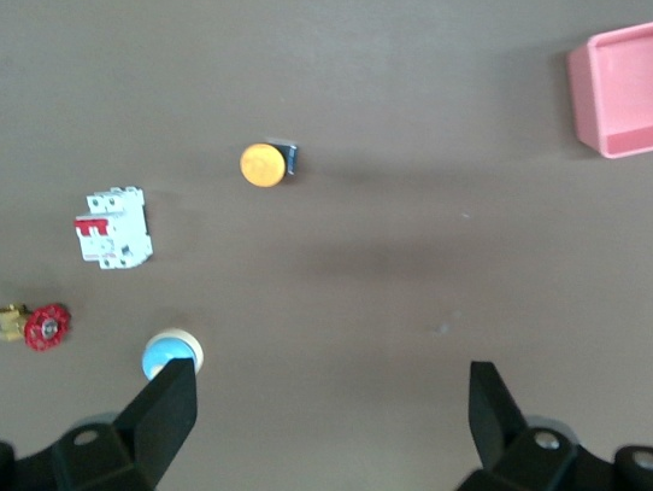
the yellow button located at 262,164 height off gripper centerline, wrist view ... 0.064 m up
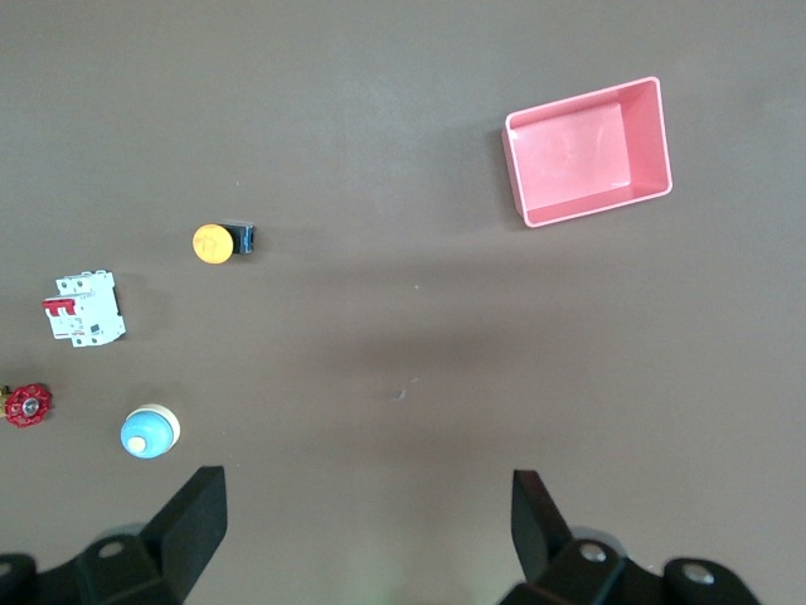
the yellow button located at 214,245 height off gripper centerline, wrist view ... 0.081 m up
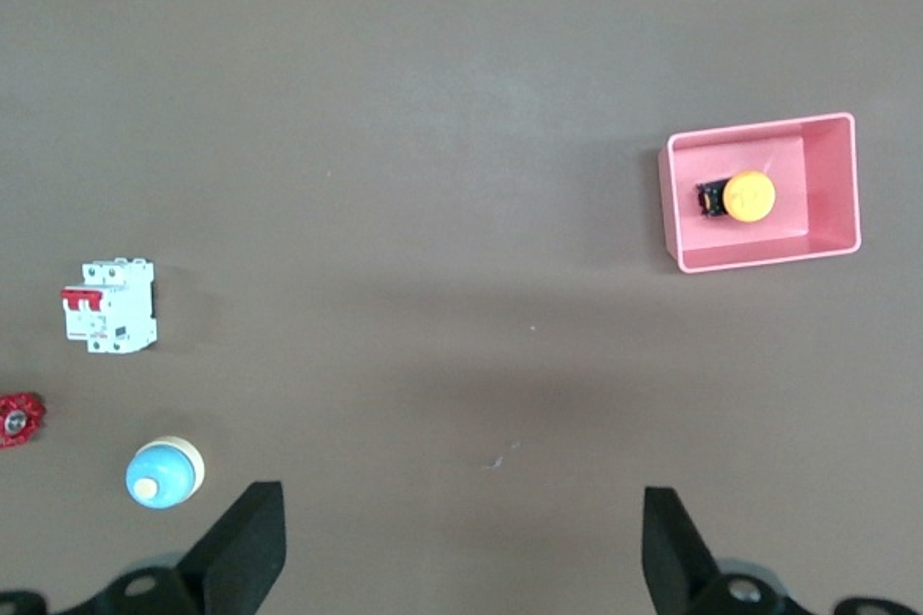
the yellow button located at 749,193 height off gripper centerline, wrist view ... 0.089 m up
